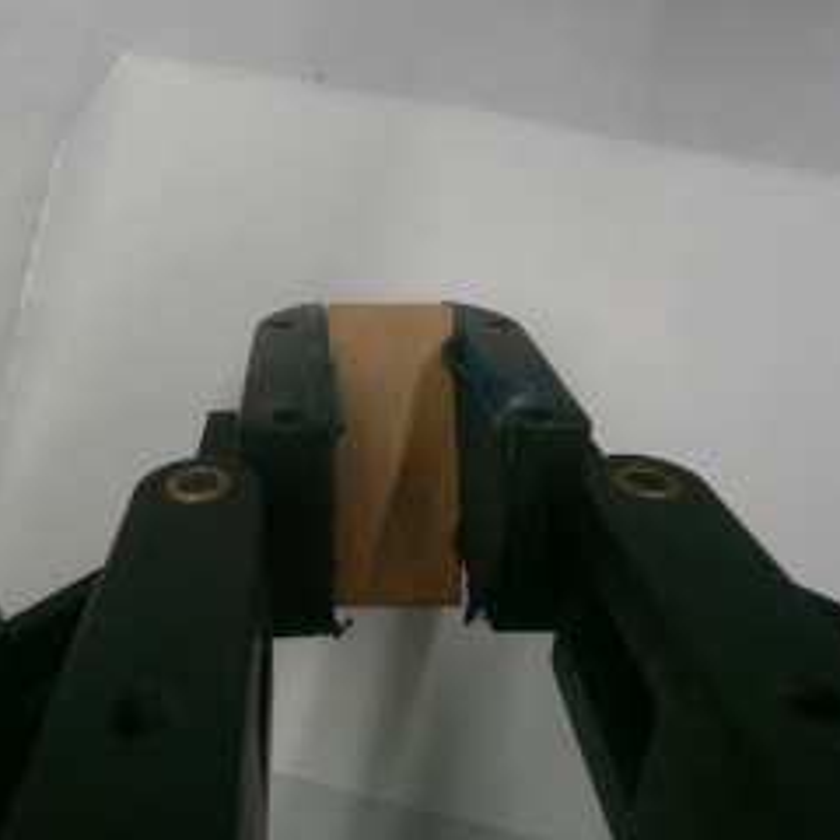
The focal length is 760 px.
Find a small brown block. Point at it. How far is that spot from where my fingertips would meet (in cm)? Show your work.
Where the fingertips would meet: pixel (377, 387), depth ≈ 10.8 cm
Small brown block: pixel (386, 337), depth ≈ 9.9 cm
Ahead = object depth − fingertip depth = 9.9 − 10.8 = -0.9 cm
Right of the fingertips ≈ 0.1 cm
Down from the fingertips ≈ -0.6 cm
Distance = √(ahead² + right² + down²) = √((-0.9)² + 0.1² + (-0.6)²) = 1.1 cm
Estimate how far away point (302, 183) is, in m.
0.13
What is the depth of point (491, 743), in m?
0.11
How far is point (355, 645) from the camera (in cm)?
11.0
